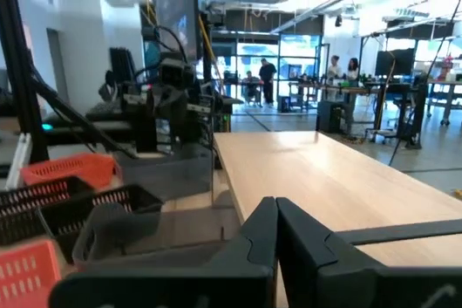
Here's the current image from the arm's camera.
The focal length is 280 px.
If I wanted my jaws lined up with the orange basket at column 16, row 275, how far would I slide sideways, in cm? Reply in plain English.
27.8 cm left to line up with the orange basket at column 16, row 275.

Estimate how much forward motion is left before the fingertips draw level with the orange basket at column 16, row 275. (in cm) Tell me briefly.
About 15.5 cm.

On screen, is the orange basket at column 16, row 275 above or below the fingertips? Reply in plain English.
The orange basket at column 16, row 275 appears below the fingertips in the image.

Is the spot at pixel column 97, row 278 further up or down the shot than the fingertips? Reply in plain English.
The spot at pixel column 97, row 278 is further down in the shot.

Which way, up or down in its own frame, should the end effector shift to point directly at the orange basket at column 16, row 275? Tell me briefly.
Shift down.

